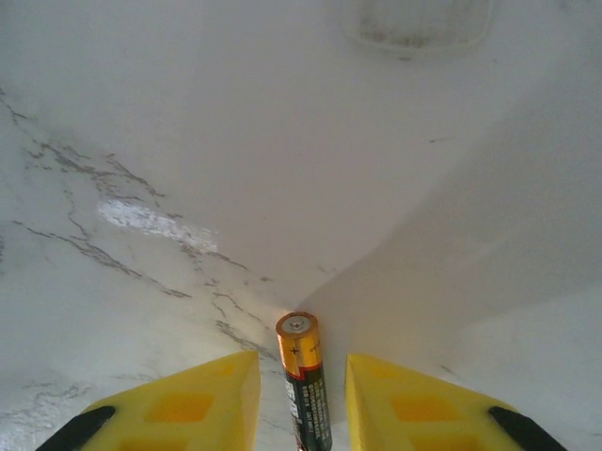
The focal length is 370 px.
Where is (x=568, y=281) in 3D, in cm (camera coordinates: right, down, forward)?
(6.1, 1.2, 8.3)

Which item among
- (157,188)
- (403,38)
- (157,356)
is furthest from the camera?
(157,356)

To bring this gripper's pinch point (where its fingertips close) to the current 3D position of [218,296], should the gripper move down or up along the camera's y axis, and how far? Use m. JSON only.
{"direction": "up", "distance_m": 0.019}

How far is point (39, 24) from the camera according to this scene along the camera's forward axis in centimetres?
7.3

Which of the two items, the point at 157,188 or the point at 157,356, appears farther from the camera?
the point at 157,356

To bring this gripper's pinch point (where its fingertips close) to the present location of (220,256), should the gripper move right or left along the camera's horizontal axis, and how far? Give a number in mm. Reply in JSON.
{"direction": "left", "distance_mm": 20}

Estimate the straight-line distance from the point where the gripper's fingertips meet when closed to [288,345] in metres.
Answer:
0.012

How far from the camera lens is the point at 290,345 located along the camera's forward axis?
8.6 cm

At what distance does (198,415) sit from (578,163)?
89 mm

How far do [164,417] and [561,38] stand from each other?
9.9 centimetres

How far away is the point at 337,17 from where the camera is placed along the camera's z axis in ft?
0.221

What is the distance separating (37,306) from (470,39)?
0.405 ft

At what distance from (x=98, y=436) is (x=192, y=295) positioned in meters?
0.042

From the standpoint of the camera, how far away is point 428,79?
70 millimetres

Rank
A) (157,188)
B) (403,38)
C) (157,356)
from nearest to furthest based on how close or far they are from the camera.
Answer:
(403,38)
(157,188)
(157,356)

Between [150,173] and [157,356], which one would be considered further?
[157,356]

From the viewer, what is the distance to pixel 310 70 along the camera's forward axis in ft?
0.234

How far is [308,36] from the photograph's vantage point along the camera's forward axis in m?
0.069

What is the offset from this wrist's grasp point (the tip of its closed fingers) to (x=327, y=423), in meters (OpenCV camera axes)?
(0.007, 0.017, 0.007)

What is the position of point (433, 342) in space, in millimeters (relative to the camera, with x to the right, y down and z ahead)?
(33, 29, 93)

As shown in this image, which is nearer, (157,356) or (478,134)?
(478,134)

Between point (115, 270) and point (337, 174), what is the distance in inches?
2.43

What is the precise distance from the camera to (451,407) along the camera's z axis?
6.5 centimetres

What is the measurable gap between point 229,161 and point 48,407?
105mm

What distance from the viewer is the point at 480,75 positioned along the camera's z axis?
6.9 cm

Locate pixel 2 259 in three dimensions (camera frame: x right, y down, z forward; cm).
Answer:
(-7.9, 0.8, 9.7)

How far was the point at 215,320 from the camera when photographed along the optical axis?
98 mm
